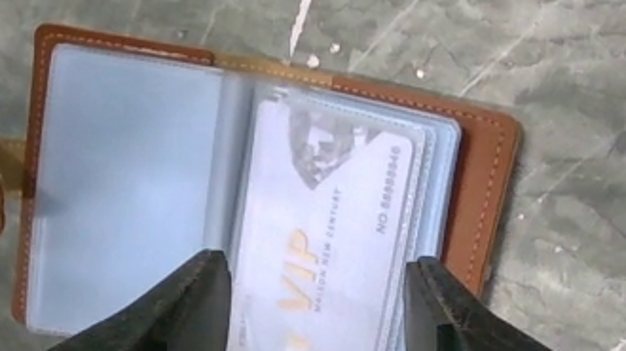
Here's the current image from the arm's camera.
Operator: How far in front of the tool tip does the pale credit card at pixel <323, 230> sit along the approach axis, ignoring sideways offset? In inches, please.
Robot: 1.9
